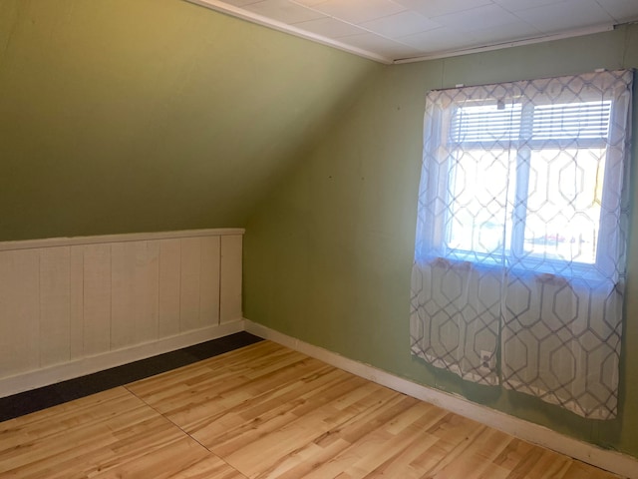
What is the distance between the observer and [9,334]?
3027 millimetres

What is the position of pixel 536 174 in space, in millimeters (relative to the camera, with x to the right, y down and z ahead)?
(1118, -335, 2539)

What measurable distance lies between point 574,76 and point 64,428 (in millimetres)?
3208

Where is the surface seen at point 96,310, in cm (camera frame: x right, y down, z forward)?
(-154, 49, 341)

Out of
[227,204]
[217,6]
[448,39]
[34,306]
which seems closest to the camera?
[217,6]

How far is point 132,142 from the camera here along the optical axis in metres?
2.69

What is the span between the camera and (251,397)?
10.3ft

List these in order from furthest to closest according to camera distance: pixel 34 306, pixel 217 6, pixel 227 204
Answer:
pixel 227 204, pixel 34 306, pixel 217 6

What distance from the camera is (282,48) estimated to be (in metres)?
2.60

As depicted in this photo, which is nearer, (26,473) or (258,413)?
(26,473)

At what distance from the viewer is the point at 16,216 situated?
279cm

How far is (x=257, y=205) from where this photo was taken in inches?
159

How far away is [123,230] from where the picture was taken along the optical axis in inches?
135

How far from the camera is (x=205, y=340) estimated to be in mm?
4078

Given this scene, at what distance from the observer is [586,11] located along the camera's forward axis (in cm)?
212

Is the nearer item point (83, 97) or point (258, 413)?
point (83, 97)

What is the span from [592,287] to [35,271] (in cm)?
318

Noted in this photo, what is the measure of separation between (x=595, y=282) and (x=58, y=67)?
104 inches

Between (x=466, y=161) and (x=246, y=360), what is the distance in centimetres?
214

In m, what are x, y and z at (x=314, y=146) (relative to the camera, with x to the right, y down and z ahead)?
(-0.03, -0.67, 3.58)

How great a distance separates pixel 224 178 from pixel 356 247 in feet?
3.39

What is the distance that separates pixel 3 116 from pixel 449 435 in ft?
8.99

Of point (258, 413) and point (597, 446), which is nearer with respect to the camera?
point (597, 446)
